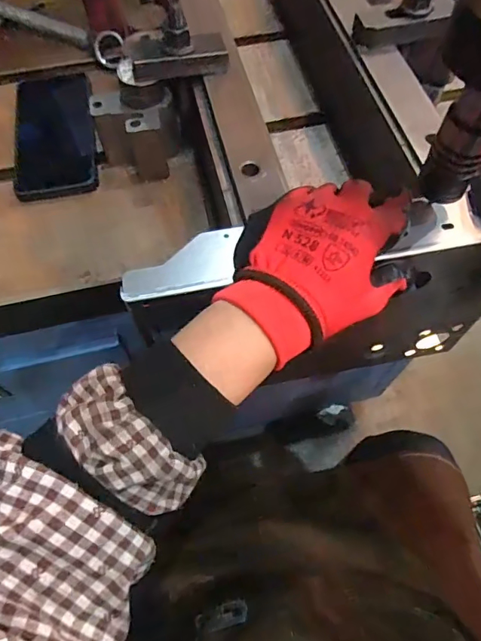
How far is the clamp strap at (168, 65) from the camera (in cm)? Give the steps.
Edges: (116, 67), (227, 51)
True size across the view ~ 9.7 cm
Size in the image = sqrt((227 - 116)**2 + (67 - 51)**2) = 112 px
Focal length ~ 450 px
Depth = focal length * true size / size in the image = 450 * 9.7 / 112 = 39.0 cm
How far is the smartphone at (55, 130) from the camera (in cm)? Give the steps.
Edges: (58, 76), (57, 197)
True size across the view ~ 12.5 cm
Size in the image = sqrt((58 - 57)**2 + (197 - 76)**2) = 121 px
Depth = focal length * true size / size in the image = 450 * 12.5 / 121 = 46.5 cm
